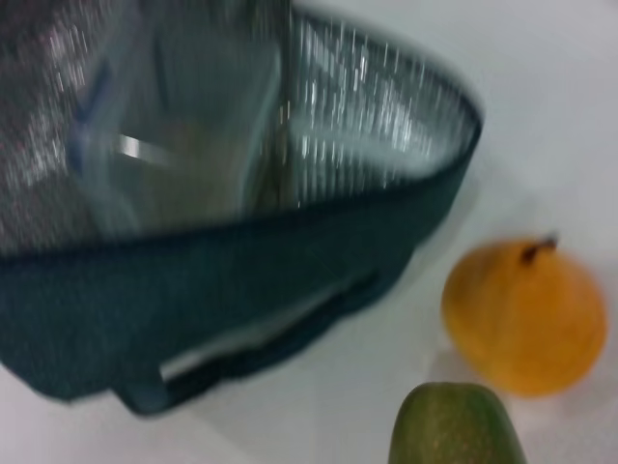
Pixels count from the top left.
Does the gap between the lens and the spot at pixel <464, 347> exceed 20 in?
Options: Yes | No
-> No
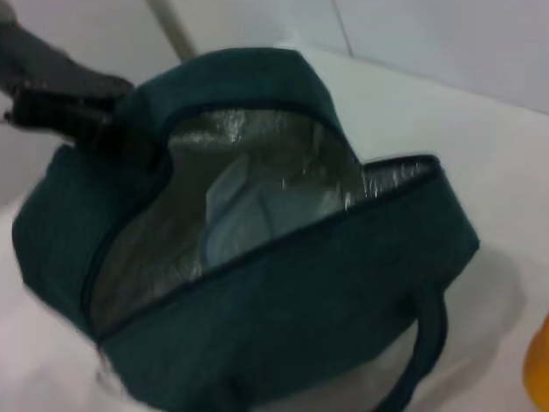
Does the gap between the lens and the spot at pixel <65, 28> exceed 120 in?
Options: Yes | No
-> No
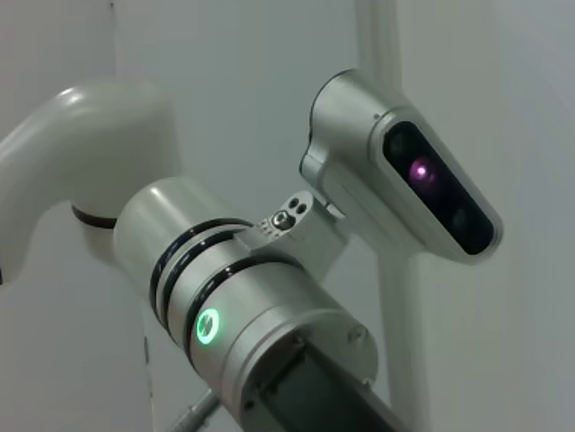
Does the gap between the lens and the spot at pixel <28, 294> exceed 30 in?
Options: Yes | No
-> Yes
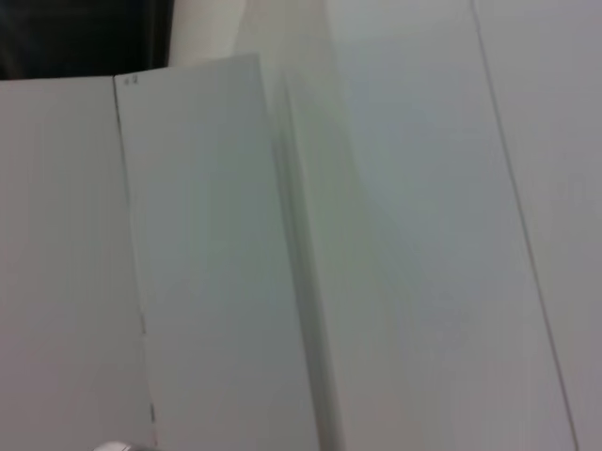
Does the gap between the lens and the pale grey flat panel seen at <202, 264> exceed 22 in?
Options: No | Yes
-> Yes
